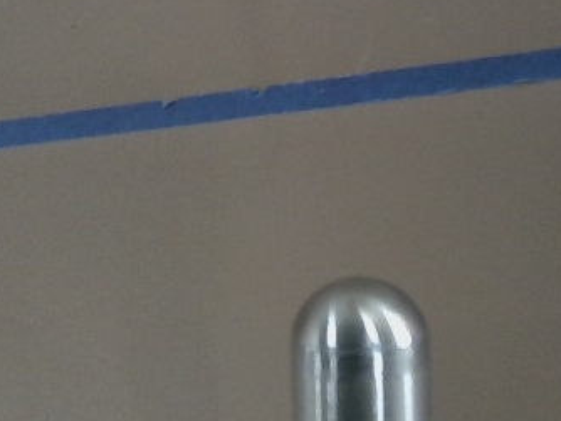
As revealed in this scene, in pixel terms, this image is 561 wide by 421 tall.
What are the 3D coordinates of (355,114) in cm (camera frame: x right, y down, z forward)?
(2.4, -3.1, 25.4)

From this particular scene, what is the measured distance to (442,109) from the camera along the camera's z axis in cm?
24.8

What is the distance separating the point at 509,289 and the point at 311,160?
7.7 centimetres

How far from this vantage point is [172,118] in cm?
26.7

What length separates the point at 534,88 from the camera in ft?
0.791

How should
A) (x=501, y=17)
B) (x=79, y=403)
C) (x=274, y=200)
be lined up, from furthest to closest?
(x=79, y=403) > (x=274, y=200) > (x=501, y=17)

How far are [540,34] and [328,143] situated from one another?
7.4 centimetres

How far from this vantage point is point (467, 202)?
249 mm

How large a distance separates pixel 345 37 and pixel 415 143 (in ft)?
0.135

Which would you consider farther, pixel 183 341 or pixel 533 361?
pixel 183 341

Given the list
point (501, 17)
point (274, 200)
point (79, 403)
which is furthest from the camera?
point (79, 403)

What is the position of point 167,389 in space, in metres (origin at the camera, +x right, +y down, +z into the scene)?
(-0.040, 0.063, 0.277)

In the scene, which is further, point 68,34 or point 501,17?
point 68,34

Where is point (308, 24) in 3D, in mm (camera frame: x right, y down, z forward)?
(9, -61, 254)

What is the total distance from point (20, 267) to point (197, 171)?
7.5 cm

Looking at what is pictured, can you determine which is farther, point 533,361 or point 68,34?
point 68,34

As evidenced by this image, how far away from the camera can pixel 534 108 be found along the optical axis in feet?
0.793

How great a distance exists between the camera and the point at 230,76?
0.261m

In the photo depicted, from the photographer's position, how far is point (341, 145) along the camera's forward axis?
0.256 meters

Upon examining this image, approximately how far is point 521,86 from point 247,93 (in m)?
0.088

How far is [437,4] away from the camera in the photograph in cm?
24.5

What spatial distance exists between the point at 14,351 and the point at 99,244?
53mm

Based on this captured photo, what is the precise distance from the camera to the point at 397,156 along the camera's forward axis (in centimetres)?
25.2
